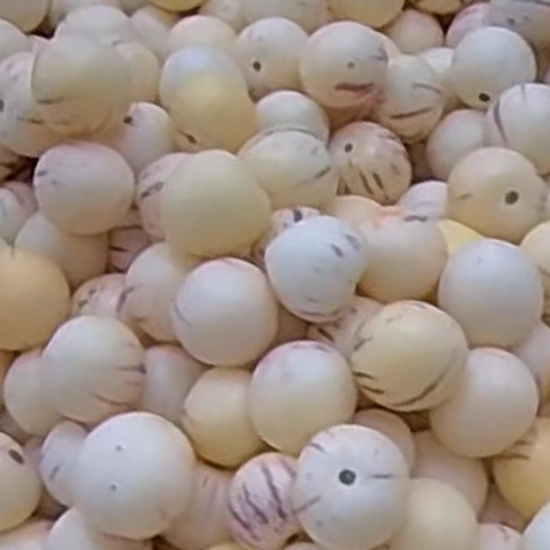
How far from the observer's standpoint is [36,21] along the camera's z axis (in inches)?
26.13

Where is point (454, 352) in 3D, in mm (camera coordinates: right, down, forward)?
(77, 33, 461)

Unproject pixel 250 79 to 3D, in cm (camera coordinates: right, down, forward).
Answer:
(-1.4, -11.3, 61.7)

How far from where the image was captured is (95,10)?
0.651m

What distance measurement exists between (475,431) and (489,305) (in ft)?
0.190

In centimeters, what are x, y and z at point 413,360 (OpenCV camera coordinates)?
(5.9, 3.6, 45.8)

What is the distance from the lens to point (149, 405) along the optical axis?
0.521 metres

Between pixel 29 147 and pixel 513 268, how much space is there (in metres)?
0.261

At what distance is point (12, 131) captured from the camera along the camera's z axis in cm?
57.0

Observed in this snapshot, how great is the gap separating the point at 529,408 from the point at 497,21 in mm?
254

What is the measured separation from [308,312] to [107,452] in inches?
4.27

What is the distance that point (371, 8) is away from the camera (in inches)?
26.06

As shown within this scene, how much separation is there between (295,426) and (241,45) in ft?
0.819

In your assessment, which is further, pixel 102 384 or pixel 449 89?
pixel 449 89

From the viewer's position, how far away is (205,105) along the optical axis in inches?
21.96

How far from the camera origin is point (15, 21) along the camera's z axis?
0.648m

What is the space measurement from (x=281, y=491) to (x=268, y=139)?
0.186 m

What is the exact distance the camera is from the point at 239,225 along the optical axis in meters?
0.522

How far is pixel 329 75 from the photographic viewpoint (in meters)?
0.579
